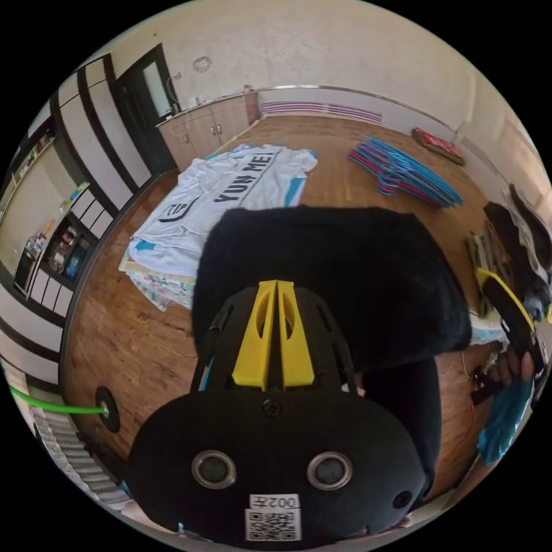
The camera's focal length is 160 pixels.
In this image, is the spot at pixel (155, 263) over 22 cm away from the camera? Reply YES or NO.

YES

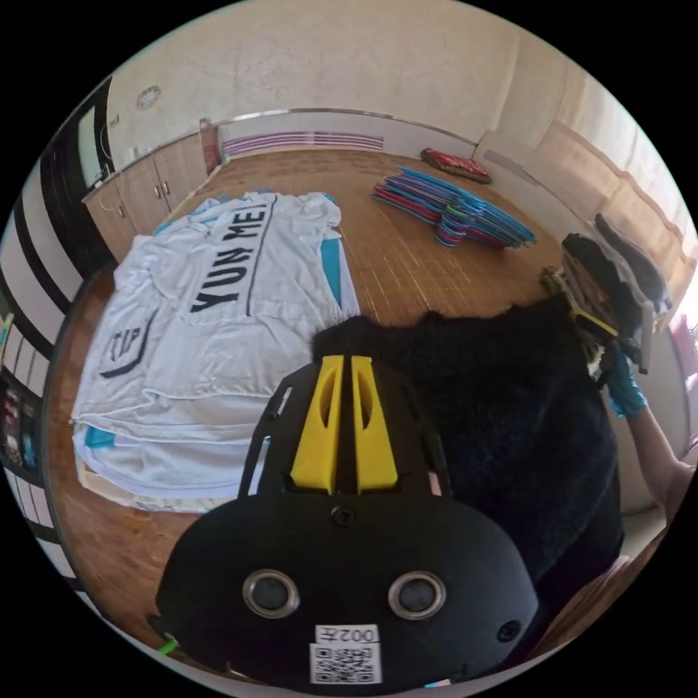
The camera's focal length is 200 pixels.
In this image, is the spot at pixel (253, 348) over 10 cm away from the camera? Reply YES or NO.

YES

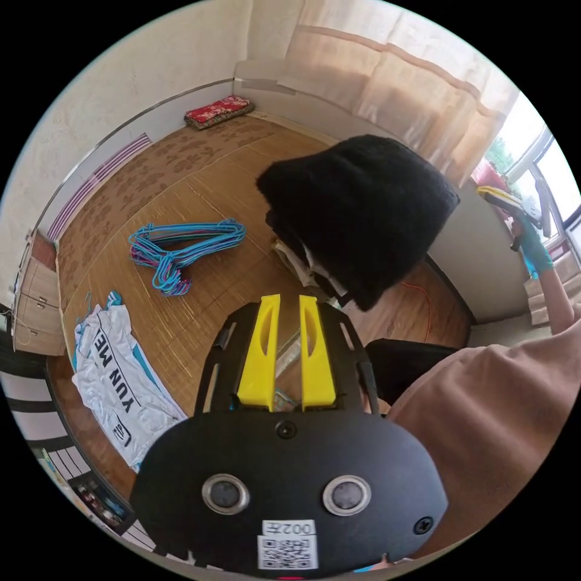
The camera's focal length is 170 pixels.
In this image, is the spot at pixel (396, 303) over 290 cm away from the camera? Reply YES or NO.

NO

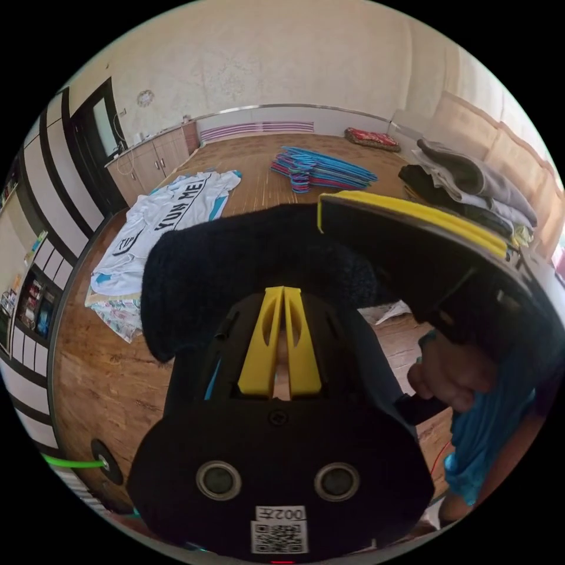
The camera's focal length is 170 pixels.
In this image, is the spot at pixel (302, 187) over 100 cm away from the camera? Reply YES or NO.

NO

